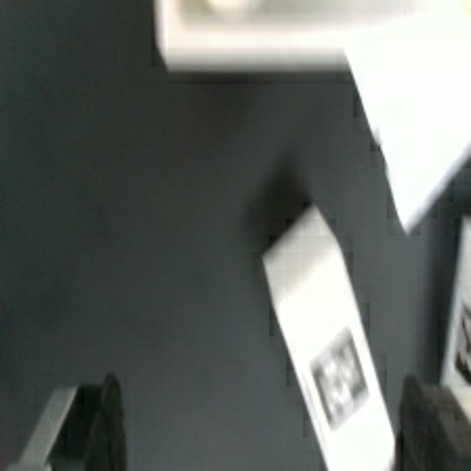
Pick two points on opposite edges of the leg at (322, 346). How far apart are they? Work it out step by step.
Physical span ~ 3.5 cm
Endpoints: (290, 356), (364, 334)
Span in pixels = sqrt((364 - 290)**2 + (356 - 334)**2) = 77 px
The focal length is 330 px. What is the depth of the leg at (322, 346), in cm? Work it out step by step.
Depth = focal length * physical span / span in pixels = 330 * 3.5 / 77 = 15.0 cm
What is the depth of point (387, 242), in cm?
17.0
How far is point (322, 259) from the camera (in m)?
0.15
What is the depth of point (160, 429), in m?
0.18
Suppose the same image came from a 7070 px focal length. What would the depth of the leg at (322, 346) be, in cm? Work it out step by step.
Depth = focal length * physical span / span in pixels = 7070 * 3.5 / 77 = 321.4 cm
